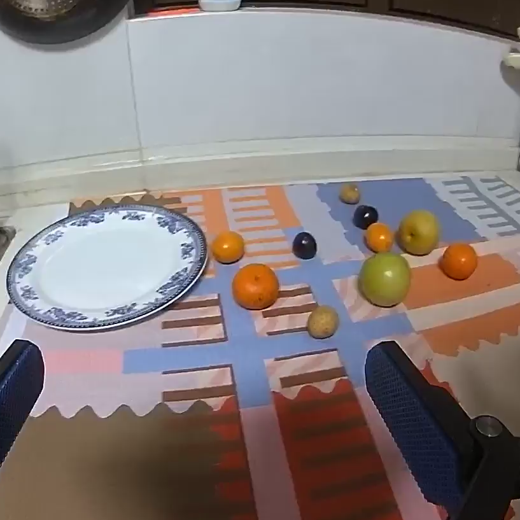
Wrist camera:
**What horizontal direction, left or right, takes the plate seen at (107, 267) to the small orange seen at (256, 284) in this picture?
Options: right | left**
right

**Where is the plate seen at (107, 267) relative to the small yellow fruit seen at (323, 321) in the image, left or right?
Options: right | left**
left

**Is the small orange seen at (256, 284) narrow enough to be grasped by fingers that can open only to 0.02 m?
Options: Yes | No**
No

